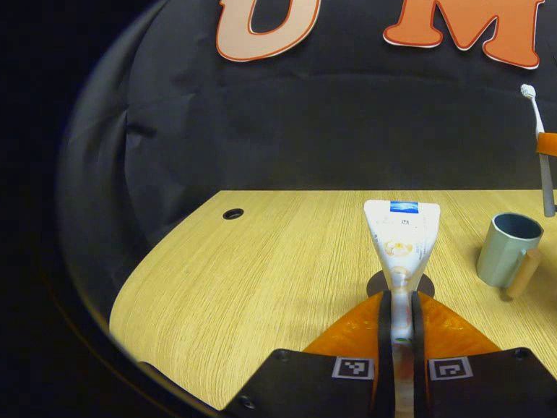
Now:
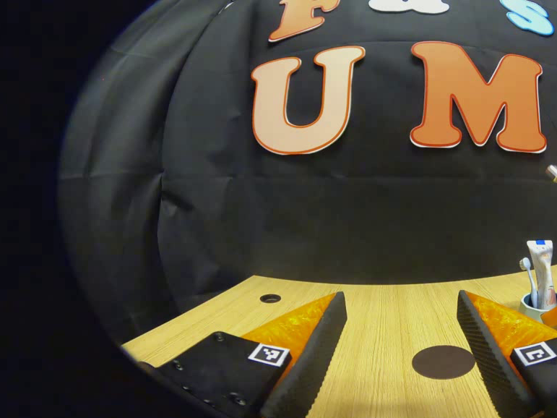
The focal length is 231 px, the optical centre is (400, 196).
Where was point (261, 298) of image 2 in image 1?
[224, 215]
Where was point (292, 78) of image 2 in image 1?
out of view
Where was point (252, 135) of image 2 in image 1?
[215, 50]
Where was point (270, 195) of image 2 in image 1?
[234, 104]
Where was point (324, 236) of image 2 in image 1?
[287, 141]
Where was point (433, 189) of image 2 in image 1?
[405, 91]
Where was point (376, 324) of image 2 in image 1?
[336, 232]
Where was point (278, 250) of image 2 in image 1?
[244, 160]
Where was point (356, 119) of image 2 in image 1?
[324, 20]
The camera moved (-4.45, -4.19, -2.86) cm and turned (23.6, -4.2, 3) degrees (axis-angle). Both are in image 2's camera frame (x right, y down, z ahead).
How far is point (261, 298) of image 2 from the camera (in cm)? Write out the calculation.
Match in image 1: (224, 215)
Lens distortion: too large to triangulate
Depth by eye ≈ 50.4 cm
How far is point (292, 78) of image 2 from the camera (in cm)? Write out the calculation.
Match in image 1: out of view, so can't triangulate
Depth by eye ≈ 50.9 cm
